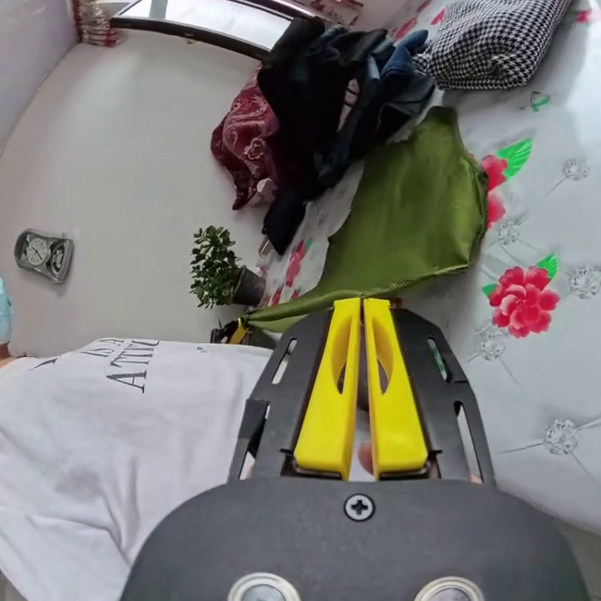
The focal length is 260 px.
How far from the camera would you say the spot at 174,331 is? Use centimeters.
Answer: about 209.8 cm
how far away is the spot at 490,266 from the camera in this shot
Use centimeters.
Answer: about 33.1 cm
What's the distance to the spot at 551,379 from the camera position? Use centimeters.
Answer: about 20.3 cm
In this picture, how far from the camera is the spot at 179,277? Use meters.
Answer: about 2.099 m
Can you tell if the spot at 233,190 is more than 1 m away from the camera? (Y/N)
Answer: Y
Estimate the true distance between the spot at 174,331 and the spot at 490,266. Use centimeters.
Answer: about 225.7 cm
